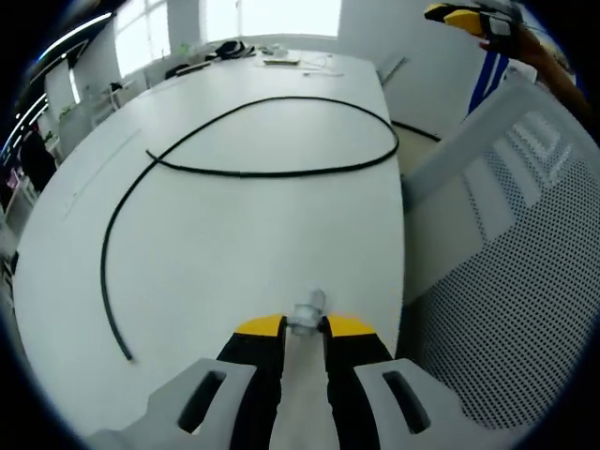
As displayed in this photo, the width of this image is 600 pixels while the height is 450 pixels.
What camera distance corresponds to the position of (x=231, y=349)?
2.53 inches

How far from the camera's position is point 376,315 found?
0.455 ft

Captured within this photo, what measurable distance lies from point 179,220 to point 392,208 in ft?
0.755

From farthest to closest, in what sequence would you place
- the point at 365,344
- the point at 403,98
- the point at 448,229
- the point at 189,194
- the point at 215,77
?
the point at 403,98
the point at 215,77
the point at 189,194
the point at 448,229
the point at 365,344

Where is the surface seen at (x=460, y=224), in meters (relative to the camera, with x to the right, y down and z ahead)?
(0.150, -0.002, 0.146)

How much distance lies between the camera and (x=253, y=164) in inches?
9.15

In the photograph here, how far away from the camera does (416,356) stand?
0.406 feet

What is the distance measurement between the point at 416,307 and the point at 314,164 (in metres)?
0.198

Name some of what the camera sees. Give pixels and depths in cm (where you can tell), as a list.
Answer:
- table (235, 254): 16.3 cm
- cable gland (307, 312)
- mesh chair (525, 282)

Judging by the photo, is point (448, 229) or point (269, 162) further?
point (269, 162)

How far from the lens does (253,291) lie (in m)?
0.146

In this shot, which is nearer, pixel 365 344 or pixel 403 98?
pixel 365 344

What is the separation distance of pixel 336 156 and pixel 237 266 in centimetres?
18.7

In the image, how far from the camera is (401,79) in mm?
1443

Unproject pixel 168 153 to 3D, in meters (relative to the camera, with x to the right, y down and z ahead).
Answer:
(-0.217, -0.117, 0.249)

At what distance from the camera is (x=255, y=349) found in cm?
6.7

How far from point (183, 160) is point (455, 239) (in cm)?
34.7

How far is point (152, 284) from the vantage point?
13.8cm
